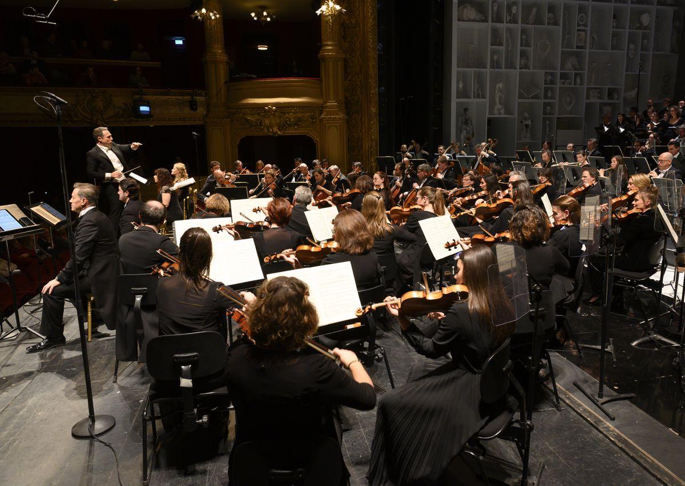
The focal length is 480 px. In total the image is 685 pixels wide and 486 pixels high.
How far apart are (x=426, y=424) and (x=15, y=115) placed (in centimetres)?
1286

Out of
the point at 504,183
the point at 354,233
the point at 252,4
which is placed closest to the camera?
the point at 354,233

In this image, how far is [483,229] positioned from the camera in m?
5.13

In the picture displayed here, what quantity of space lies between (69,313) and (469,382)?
16.9 feet

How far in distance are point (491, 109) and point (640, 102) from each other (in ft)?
17.4

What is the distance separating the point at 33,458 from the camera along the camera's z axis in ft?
10.6

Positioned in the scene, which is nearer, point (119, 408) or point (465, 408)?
point (465, 408)

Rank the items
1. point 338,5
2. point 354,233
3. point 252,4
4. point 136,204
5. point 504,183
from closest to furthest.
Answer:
point 354,233 < point 136,204 < point 504,183 < point 338,5 < point 252,4

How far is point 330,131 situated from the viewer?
13.9 meters

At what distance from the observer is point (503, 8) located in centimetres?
1320

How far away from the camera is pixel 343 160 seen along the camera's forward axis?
46.4 ft

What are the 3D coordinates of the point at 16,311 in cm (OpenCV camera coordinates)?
(-349, 73, 518)

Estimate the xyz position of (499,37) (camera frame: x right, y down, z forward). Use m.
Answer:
(4.39, -5.75, 13.54)

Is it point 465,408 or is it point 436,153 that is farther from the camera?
point 436,153

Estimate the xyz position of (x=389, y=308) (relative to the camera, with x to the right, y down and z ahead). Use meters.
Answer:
(0.30, 0.41, 3.07)

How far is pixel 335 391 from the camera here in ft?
6.57

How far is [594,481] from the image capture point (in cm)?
287

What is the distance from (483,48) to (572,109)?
3.53 meters

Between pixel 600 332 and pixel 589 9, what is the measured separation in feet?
40.8

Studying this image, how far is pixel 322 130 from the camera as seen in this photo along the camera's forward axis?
14.0m

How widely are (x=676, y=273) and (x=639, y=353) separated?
826 millimetres

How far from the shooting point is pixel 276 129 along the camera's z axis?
13.8 meters

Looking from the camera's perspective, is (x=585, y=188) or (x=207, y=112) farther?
(x=207, y=112)
